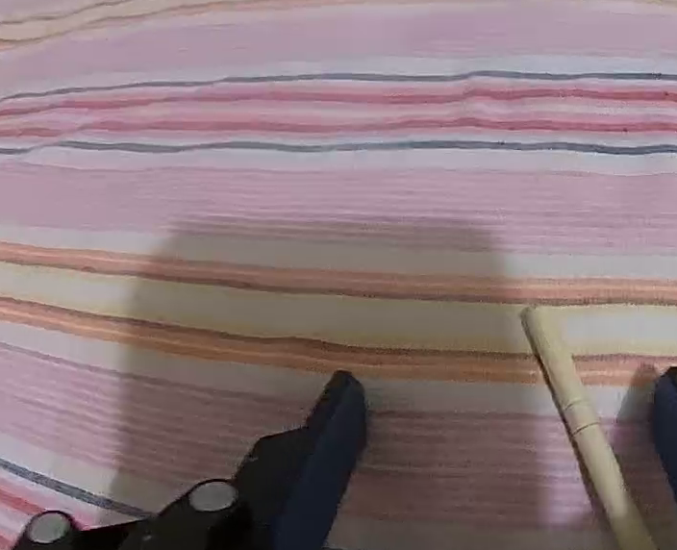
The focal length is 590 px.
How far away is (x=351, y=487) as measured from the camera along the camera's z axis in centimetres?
11.7

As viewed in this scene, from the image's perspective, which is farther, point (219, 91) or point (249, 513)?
point (219, 91)

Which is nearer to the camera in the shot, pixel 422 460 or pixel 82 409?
pixel 422 460

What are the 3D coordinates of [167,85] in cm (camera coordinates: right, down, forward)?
(-6.5, -6.6, 20.3)

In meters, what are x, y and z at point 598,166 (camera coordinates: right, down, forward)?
(0.067, -0.028, 0.143)

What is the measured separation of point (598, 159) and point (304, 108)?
0.090m

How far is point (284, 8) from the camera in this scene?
21.2 centimetres

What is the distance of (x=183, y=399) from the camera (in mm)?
138

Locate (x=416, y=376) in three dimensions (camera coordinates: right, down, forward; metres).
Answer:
(0.016, 0.022, 0.127)

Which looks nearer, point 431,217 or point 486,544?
point 486,544

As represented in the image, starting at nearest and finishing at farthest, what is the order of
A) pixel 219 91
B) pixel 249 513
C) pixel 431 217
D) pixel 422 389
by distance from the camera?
pixel 249 513, pixel 422 389, pixel 431 217, pixel 219 91

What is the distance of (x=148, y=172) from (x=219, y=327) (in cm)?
6.4

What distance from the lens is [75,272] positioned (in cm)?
16.6

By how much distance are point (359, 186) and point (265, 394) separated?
61 millimetres

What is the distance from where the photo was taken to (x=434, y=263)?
0.461 ft

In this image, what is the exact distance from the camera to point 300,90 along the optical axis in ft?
0.602

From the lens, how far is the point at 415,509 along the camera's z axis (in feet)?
0.365

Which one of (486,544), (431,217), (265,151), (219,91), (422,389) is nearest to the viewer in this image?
(486,544)

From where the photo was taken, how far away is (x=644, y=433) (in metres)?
0.107

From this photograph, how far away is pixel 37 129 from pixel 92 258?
3.21 inches

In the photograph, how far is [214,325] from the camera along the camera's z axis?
14.6cm

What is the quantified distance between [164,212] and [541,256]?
10.7 cm

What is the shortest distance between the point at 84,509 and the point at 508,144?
14.6cm
